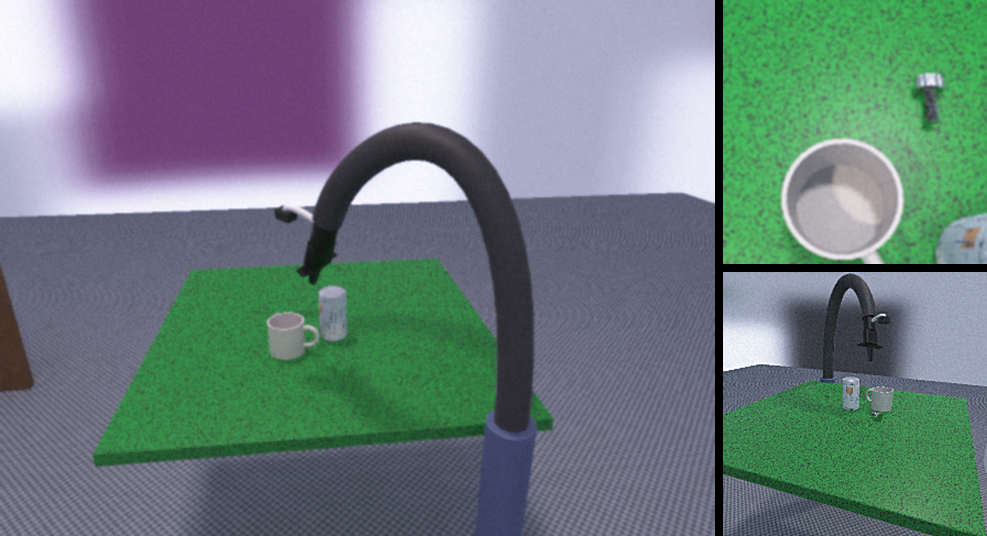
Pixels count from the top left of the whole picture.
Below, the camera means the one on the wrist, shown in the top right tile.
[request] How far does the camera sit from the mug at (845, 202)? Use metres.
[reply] 0.317
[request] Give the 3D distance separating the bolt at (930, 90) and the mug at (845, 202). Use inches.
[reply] 5.2
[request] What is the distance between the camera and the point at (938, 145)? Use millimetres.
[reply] 343
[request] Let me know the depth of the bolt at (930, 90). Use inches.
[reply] 13.3
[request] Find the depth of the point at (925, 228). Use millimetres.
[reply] 318
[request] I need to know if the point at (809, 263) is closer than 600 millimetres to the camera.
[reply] yes
